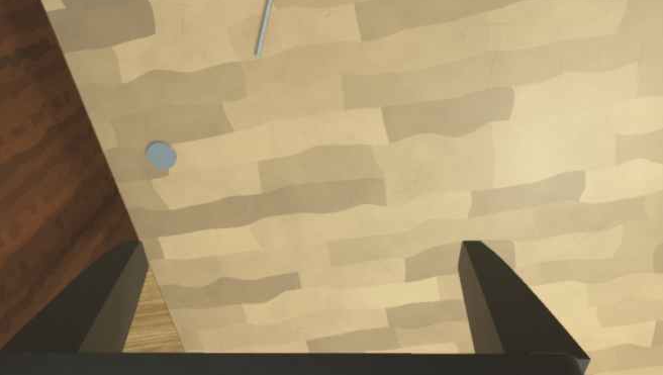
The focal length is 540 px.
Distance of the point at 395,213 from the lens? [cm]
Around 45.1cm.
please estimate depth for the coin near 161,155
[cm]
Around 43.1cm.
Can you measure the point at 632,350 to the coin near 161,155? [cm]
Around 46.4cm.
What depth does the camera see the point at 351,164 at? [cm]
Around 43.1cm.
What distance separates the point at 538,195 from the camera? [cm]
Around 43.8cm.
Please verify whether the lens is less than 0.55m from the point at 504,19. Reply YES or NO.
YES.
